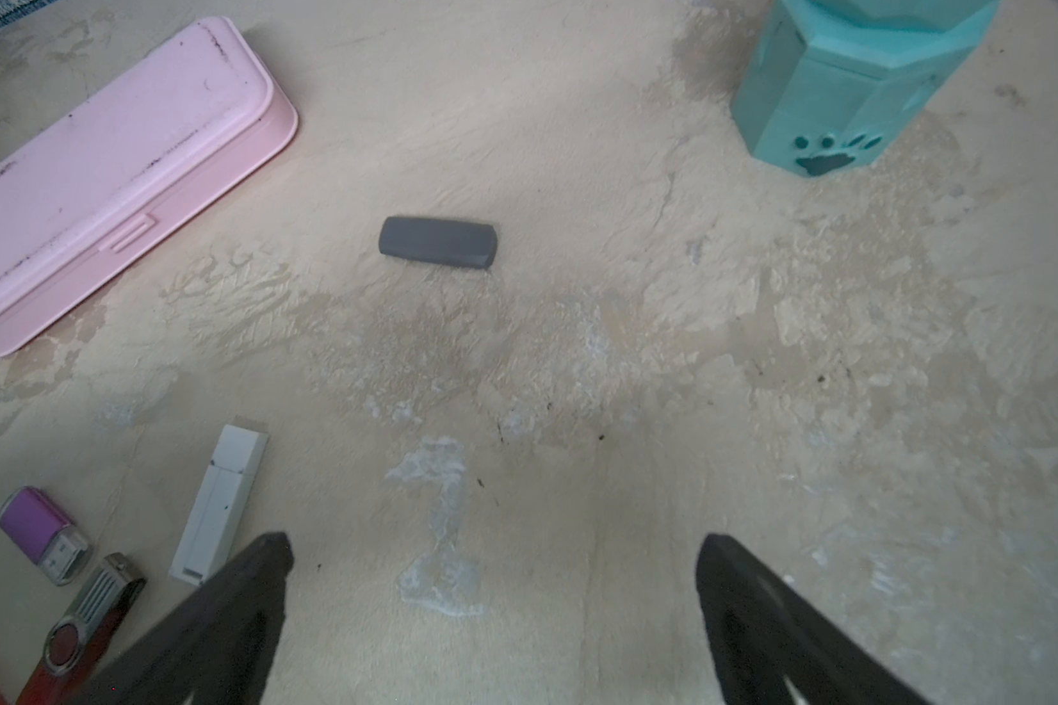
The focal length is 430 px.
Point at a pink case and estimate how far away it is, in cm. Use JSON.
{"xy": [174, 132], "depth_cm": 21.9}
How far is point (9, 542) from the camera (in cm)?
19.7
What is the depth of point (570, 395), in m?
0.170
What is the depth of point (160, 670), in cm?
6.1
